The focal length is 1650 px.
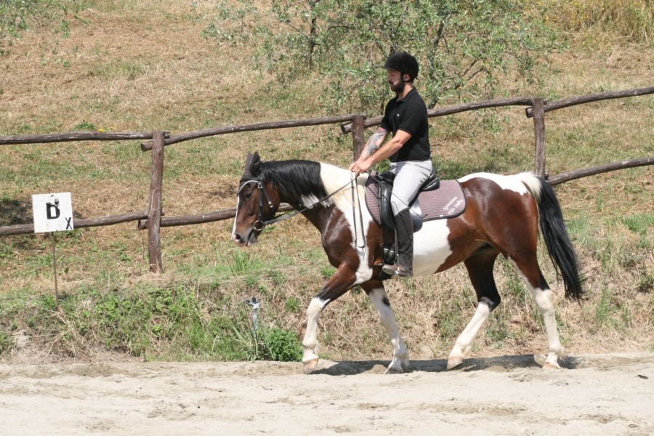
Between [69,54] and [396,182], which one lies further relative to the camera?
[69,54]

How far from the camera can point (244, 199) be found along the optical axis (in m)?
14.1

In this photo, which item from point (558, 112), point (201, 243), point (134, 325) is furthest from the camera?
point (558, 112)

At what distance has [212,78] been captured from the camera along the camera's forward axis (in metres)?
40.1

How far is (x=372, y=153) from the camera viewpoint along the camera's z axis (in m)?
14.7

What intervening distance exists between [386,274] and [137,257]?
29.8 ft

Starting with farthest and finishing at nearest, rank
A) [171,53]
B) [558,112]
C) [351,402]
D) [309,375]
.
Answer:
1. [171,53]
2. [558,112]
3. [309,375]
4. [351,402]

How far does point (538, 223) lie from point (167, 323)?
4185mm

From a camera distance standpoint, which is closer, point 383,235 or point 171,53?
point 383,235

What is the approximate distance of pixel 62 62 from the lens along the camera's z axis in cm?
4187

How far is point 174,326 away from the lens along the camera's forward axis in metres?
17.1

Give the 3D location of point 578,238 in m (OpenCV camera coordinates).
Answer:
(2.96, 0.24, 19.47)

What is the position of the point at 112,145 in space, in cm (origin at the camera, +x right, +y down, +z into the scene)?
(-423, -143, 3262)

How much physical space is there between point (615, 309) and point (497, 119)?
956cm

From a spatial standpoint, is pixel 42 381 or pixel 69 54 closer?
pixel 42 381

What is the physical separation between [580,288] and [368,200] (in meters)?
2.26

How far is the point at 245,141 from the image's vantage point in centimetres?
3303

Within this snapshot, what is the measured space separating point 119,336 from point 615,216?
7.40 meters

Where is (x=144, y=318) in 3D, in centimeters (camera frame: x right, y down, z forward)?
(-189, 104, 1712)

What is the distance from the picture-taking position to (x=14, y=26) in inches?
1054

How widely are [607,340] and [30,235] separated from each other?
10592 millimetres

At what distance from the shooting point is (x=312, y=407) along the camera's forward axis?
1211 cm

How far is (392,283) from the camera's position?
1856cm
